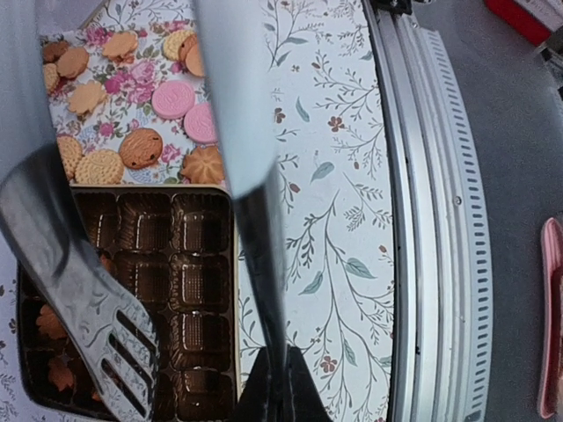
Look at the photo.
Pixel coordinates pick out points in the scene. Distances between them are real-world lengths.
range pixel <450, 33> to pixel <363, 82>: 242 mm
nearer to lens (pixel <413, 53> / pixel <499, 392>): pixel <499, 392>
deeper object, pixel <450, 33> vs pixel <363, 82>: pixel <450, 33>
camera-nearest of pixel <333, 351> and pixel <386, 123>: pixel <333, 351>
distance camera to pixel <374, 181>: 293 mm
